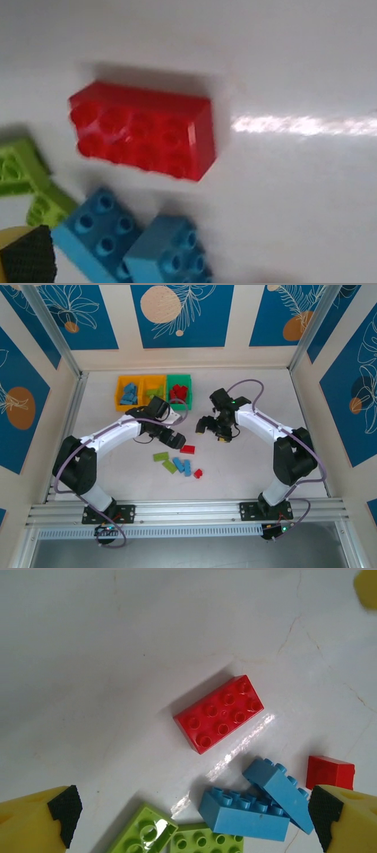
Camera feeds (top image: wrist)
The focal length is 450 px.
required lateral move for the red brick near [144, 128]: left
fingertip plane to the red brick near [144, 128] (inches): 3.6
